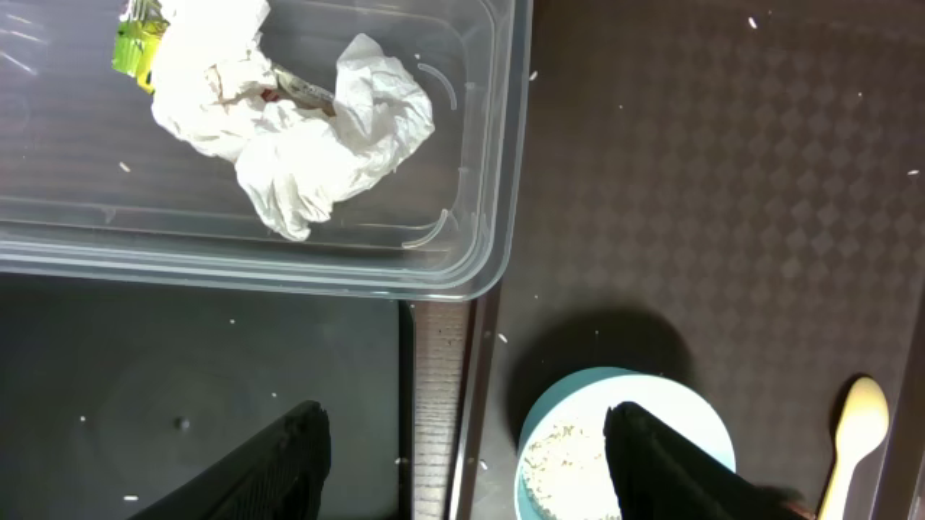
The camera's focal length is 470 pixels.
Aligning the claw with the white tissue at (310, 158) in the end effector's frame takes 6.6 centimetres to the left and 2.4 centimetres up.
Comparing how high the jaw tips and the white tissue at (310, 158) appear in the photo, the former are lower.
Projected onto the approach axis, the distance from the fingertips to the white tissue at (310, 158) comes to 12.7 centimetres.
